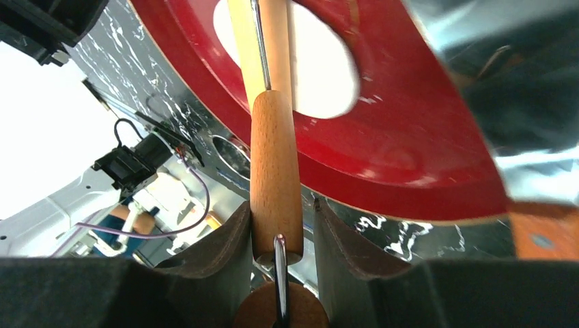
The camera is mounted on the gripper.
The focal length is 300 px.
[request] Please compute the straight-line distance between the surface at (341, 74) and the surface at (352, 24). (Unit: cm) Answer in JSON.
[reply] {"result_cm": 3.2}
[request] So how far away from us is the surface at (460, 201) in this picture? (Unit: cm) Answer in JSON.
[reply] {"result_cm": 17.7}
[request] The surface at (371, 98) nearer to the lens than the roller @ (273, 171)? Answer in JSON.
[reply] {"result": false}
